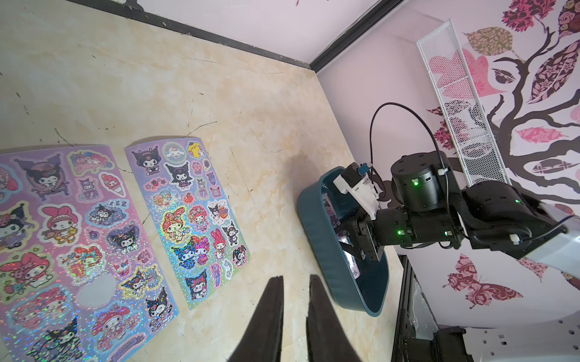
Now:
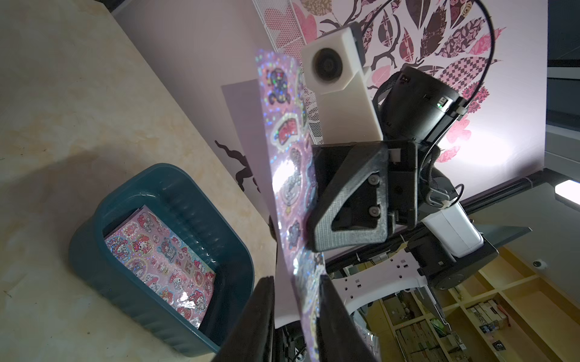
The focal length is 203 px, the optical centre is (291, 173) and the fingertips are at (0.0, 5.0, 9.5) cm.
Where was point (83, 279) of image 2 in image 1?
[299, 219]
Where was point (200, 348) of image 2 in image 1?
[353, 298]
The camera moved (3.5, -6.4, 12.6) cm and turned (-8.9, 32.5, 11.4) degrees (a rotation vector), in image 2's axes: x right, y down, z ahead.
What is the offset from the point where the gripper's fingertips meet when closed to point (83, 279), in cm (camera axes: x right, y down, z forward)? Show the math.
In image 1: (299, 219)
Lens distortion: small
Corrected for the turn = (299, 219) rotated by (8.9, -32.5, -11.4) degrees = (182, 200)
Disparity in x = 182 − 83 = 99 px
Pixels from centre = 182 − 291 = -109 px
Depth = (focal length × move right − pixels from centre × move ahead) ÷ disparity = (203 × 3.5 − (-109) × 12.6) ÷ 99 = (710.5 − (-1373.4)) ÷ 99 = 2083.9 ÷ 99 = 21.0 cm
Right of the camera ≈ -21.6 cm
Down from the camera ≈ 10.3 cm
Offset = (right, down, depth) − fingertips = (-21.6, 10.3, 21.0) − (0.0, 5.0, 9.5) = (-21.6, 5.3, 11.5) cm
Between the fingers? no
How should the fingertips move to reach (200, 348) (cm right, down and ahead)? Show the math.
In image 1: (353, 298)
Lens distortion: small
Corrected for the turn = (353, 298) rotated by (8.9, -32.5, -11.4) degrees = (253, 252)
Disparity in y = 252 − 348 = -96 px
Pixels from centre = 252 − 173 = 79 px
Depth = (focal length × move down − pixels from centre × move ahead) ÷ disparity = (203 × (-6.4) − 79 × 12.6) ÷ (-96) = (-1299.2 − 995.4) ÷ (-96) = -2294.6 ÷ (-96) = 23.9 cm
Right of the camera ≈ -10.9 cm
Down from the camera ≈ 19.4 cm
Offset = (right, down, depth) − fingertips = (-10.9, 19.4, 23.9) − (0.0, 5.0, 9.5) = (-10.9, 14.4, 14.4) cm
Between the fingers? no
